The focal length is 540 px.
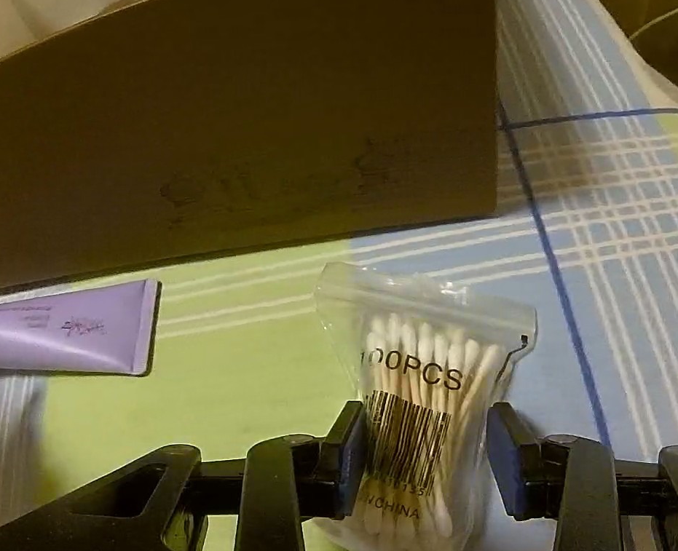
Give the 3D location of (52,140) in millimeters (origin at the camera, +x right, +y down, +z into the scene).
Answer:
(-102, -46, 169)

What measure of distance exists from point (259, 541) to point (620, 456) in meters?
0.13

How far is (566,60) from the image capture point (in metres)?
0.25

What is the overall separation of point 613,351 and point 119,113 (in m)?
0.18

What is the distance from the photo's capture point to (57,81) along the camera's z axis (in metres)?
0.15

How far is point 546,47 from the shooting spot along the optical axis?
25.6 cm

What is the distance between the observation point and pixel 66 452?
201 millimetres

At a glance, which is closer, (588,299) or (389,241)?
(588,299)

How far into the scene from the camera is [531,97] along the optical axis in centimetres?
23.9

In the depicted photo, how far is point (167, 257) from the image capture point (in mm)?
233

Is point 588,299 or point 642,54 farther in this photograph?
point 642,54

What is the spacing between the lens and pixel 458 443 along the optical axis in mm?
129

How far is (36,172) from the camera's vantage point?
18.2 centimetres

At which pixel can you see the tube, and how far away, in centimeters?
(57, 330), 21.3 centimeters

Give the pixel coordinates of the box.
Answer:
(175, 109)

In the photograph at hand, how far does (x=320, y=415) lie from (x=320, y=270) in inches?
2.34

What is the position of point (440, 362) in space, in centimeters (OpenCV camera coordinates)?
(2.6, 2.3, 13.9)

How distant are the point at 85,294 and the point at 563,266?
0.20 m

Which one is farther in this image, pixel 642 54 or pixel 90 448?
pixel 642 54
